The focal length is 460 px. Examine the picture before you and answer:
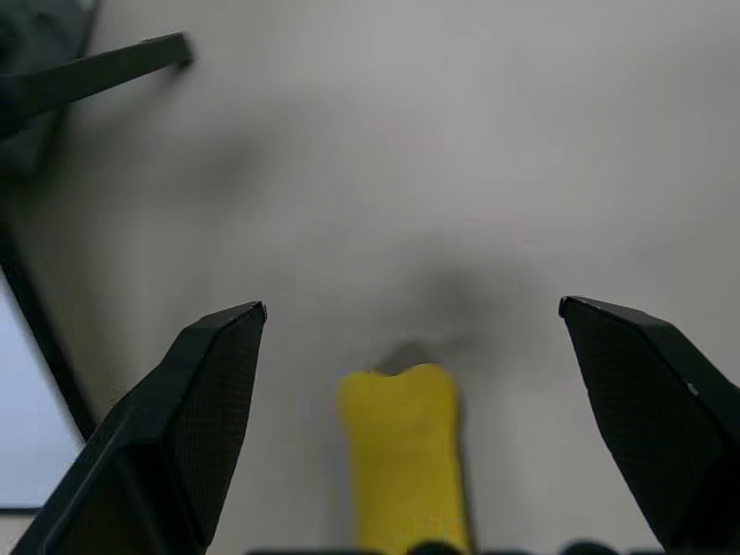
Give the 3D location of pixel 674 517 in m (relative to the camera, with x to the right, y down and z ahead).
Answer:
(0.046, 0.035, 0.067)

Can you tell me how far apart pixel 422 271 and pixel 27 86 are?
123 mm

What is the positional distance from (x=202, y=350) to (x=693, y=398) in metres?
0.071

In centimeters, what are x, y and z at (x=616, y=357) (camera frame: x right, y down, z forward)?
(4.5, 1.4, 8.1)

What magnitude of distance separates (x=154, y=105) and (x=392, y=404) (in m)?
0.150

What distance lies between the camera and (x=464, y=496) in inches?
5.22

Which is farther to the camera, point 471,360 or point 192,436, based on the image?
point 471,360

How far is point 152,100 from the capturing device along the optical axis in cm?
18.4

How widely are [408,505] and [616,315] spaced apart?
81 mm

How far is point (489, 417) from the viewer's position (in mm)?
138

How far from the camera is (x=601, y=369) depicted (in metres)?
0.088

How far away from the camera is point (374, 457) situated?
0.436 ft

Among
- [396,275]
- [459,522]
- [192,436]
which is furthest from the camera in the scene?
[396,275]

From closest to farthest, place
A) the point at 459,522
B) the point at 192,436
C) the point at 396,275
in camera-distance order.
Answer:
the point at 192,436
the point at 459,522
the point at 396,275

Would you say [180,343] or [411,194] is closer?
[180,343]

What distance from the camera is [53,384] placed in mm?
137

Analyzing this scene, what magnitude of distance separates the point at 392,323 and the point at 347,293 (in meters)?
0.019

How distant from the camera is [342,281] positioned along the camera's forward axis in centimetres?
15.7

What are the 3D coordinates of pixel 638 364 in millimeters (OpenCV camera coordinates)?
(45, 14, 75)

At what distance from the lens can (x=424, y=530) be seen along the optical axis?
0.412ft

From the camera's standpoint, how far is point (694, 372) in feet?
0.215

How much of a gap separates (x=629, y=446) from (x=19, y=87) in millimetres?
159
